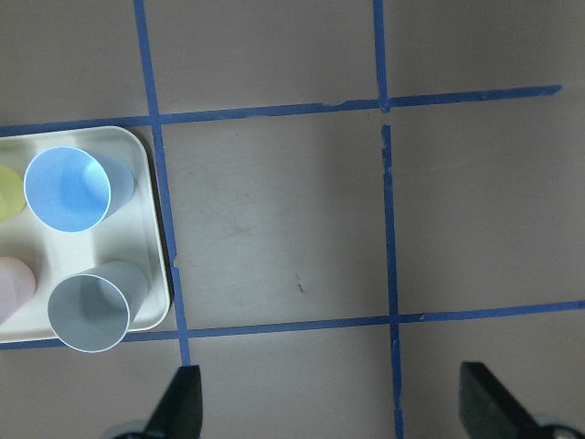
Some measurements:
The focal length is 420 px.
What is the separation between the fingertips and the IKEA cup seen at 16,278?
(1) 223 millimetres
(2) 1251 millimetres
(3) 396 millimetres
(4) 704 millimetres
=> (3)
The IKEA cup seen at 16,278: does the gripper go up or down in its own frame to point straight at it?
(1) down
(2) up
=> (1)
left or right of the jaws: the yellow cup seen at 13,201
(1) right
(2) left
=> (2)
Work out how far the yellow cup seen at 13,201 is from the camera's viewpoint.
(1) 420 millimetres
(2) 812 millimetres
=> (1)
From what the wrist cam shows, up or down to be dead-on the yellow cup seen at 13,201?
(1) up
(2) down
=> (1)
